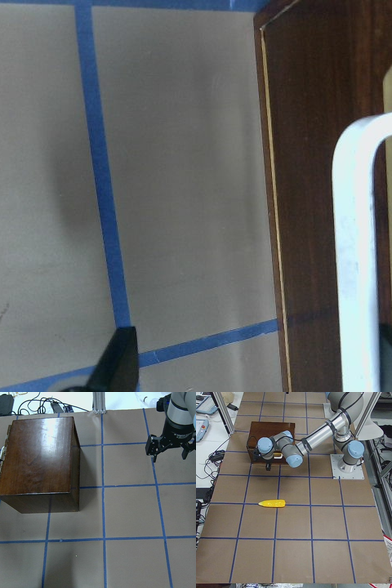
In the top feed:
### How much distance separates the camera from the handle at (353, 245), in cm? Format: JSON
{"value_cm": 13.1}

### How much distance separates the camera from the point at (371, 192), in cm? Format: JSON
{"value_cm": 13.0}

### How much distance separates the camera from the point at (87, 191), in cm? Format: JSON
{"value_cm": 25.0}

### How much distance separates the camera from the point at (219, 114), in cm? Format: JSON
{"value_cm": 27.1}

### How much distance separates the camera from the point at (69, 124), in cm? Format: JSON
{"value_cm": 24.5}

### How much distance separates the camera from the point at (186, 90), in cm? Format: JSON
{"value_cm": 26.4}

